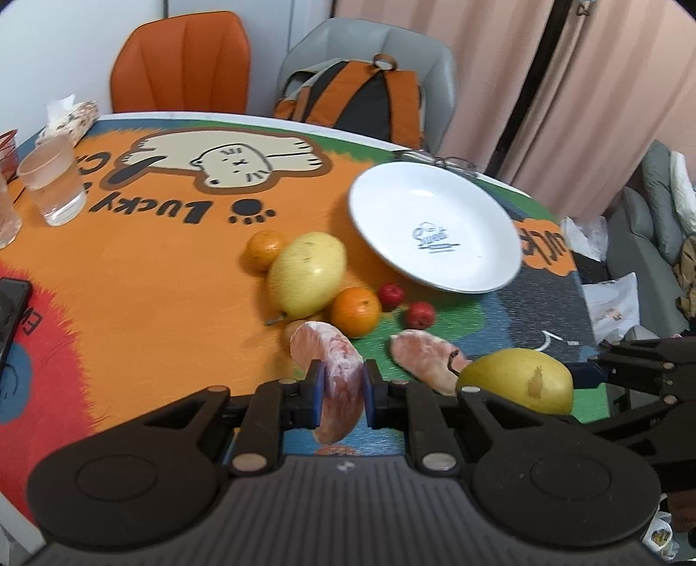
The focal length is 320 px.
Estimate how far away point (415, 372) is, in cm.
26.1
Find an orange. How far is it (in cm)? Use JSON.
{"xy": [356, 307], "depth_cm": 25.7}
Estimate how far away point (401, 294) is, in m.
0.291
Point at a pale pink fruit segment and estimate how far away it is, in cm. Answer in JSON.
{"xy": [315, 341], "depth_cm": 17.2}
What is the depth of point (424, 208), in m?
0.387
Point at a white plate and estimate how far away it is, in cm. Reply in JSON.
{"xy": [426, 219], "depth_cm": 37.9}
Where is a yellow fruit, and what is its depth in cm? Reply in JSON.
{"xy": [523, 376], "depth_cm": 15.7}
